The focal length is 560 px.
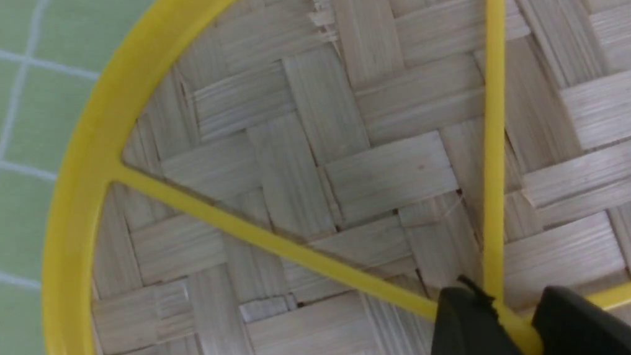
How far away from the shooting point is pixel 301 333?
140 millimetres

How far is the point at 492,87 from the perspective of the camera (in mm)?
144

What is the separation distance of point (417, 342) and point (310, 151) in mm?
54

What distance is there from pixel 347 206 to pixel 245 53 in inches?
1.92

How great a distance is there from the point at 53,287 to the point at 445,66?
116 millimetres

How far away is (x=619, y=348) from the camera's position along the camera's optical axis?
9.5 centimetres

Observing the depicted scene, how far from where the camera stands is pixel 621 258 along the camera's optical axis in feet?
0.455

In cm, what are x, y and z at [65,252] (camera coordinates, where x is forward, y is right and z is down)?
(14.3, -6.5, 1.9)

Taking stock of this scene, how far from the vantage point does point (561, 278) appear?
0.137 meters

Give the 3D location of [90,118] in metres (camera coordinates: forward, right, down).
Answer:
(0.146, -0.059, -0.016)

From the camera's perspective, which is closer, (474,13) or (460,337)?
(460,337)

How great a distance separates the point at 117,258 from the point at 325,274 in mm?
55

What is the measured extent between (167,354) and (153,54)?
7.8 cm

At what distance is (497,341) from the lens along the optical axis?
0.096m

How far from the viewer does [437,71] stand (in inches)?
5.76

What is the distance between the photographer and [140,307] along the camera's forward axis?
143mm

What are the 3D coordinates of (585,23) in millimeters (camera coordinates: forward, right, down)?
(147, 68, -39)

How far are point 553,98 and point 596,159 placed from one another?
0.059 ft

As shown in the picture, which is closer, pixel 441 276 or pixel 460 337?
pixel 460 337

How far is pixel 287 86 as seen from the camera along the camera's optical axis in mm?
148
